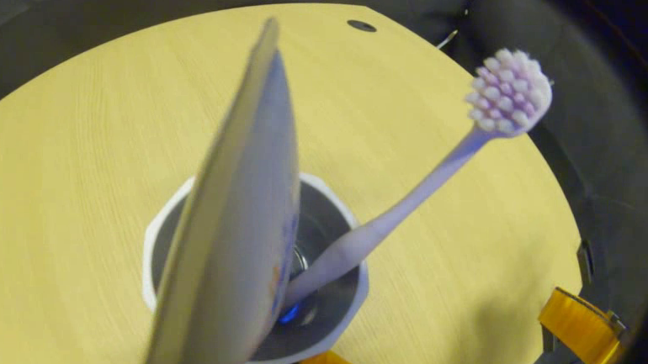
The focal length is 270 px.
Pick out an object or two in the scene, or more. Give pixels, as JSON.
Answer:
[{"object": "cup", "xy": [344, 310]}, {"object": "toothpaste", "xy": [225, 271]}]

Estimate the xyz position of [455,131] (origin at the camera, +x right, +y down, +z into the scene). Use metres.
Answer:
(0.193, -0.088, 0.347)

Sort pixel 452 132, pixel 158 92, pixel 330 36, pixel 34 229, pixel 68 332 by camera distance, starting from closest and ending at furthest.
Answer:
pixel 68 332, pixel 34 229, pixel 158 92, pixel 452 132, pixel 330 36

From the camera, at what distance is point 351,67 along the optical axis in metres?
0.356

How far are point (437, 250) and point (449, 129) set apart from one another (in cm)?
20.3

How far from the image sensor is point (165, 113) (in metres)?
0.247

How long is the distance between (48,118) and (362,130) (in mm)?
419

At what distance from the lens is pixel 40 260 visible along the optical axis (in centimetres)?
13.1

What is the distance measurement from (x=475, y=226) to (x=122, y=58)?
56.2cm

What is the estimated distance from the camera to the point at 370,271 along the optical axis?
8.33 inches

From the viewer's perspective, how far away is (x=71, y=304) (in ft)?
0.408

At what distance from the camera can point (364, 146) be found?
0.278m

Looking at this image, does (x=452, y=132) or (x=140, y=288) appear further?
(x=452, y=132)

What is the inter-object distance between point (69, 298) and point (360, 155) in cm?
32.0

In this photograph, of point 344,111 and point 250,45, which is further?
point 250,45

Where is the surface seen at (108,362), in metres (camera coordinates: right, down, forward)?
(-0.164, 0.162, 0.111)

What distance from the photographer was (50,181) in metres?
0.173

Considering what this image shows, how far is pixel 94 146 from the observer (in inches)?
8.13
